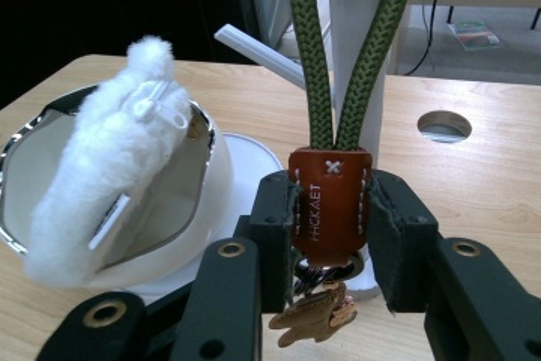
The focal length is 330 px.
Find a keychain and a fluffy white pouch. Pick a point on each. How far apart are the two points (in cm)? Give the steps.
Keychain: pixel (328, 166), depth: about 9.0 cm
Fluffy white pouch: pixel (134, 116), depth: about 14.1 cm
Gap across the image: about 8.4 cm
Depth gap = 14.1 - 9.0 = 5.1 cm
Straight-line distance = sqrt(gap across the image^2 + depth gap^2) = sqrt(8.4^2 + 5.1^2) = 9.8 cm
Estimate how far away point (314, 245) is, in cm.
9.2
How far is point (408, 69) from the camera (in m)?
1.52
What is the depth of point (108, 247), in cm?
14.8
